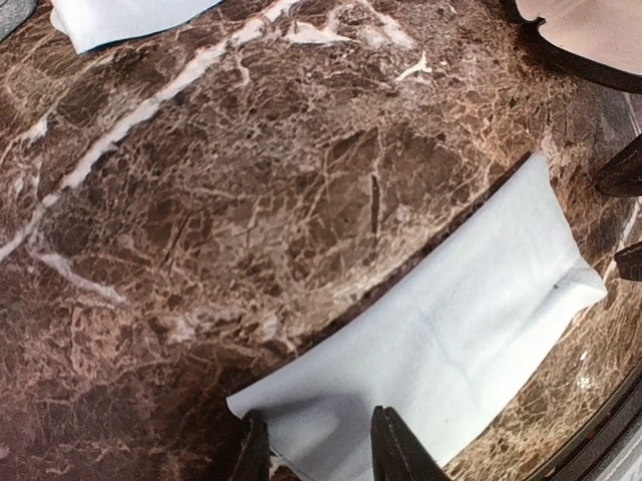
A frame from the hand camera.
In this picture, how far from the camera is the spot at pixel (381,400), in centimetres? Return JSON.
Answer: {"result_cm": 10.0}
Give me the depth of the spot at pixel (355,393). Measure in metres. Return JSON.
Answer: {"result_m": 0.098}
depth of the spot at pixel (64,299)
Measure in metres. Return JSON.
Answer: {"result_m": 0.087}
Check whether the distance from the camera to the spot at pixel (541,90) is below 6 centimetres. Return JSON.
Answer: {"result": false}
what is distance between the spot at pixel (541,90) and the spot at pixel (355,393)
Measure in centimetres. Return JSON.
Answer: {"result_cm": 13.6}
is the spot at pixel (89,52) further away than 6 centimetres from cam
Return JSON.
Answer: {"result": true}
